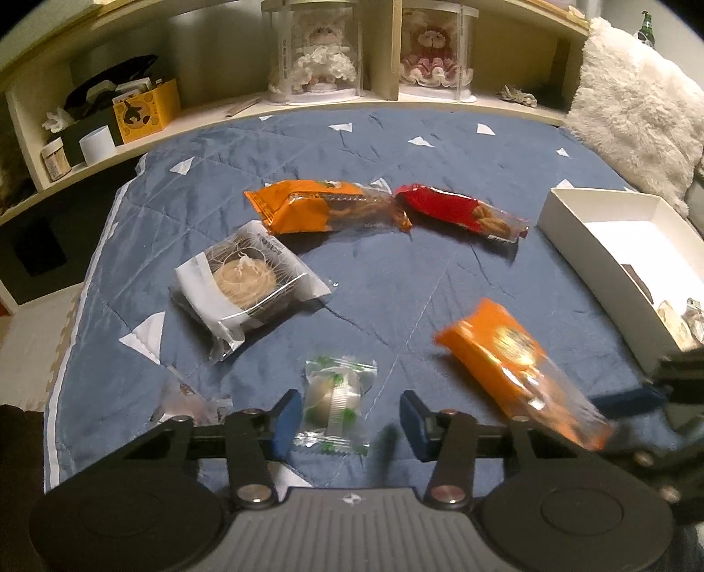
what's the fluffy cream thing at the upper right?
It's a fluffy cushion.
Pick the nearer of the spot at (586, 431) and the red pack at (462, 215).
Between the red pack at (462, 215) and the spot at (586, 431), the nearer to the camera turns out to be the spot at (586, 431).
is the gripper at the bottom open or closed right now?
The gripper is open.
Order the white-wrapped pastry at (251, 281) and the spot at (546, 140) by distance to the camera: which is closest?
Looking at the white-wrapped pastry at (251, 281) and the spot at (546, 140), what sits nearer the lens is the white-wrapped pastry at (251, 281).
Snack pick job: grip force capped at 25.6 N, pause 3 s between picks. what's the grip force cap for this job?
25.6 N
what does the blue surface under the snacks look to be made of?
quilted fabric
